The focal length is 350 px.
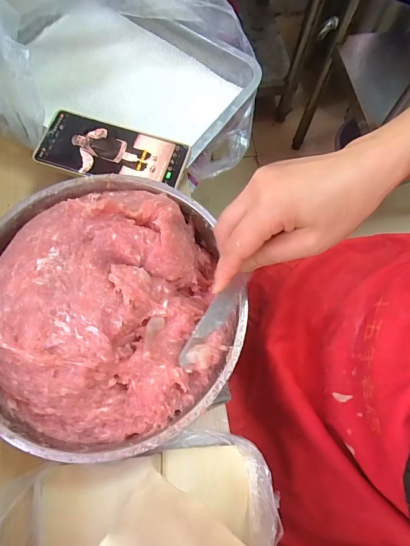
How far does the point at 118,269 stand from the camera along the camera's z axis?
0.881ft

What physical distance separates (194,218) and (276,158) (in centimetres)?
103.5

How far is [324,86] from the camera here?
3.539 ft

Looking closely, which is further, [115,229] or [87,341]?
[115,229]

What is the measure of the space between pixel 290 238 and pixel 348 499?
12.05 inches

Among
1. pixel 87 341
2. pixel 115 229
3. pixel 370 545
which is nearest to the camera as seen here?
pixel 87 341

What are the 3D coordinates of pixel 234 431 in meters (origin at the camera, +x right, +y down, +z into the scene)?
(0.043, 0.229, 0.501)

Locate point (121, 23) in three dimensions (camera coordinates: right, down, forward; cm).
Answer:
(-11.8, -35.2, 49.1)

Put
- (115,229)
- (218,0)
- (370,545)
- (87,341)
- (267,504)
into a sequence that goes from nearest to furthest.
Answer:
1. (87,341)
2. (115,229)
3. (267,504)
4. (370,545)
5. (218,0)

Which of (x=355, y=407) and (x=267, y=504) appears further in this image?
(x=355, y=407)

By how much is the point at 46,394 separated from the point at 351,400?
12.41 inches

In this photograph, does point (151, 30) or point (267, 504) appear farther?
point (151, 30)

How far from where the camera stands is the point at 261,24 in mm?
1303

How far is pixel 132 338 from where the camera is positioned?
0.277 m

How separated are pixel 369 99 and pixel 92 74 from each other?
0.693m

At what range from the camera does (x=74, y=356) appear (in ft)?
0.813

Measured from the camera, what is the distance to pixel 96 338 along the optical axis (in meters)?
0.247

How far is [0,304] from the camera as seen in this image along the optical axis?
0.252 metres

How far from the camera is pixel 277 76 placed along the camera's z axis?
47.76 inches

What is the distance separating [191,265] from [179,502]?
0.176m

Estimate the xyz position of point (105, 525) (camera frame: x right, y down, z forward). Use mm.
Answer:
(-83, 210, 289)

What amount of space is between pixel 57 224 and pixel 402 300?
0.342 metres

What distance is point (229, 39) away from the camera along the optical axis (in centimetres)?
46.3
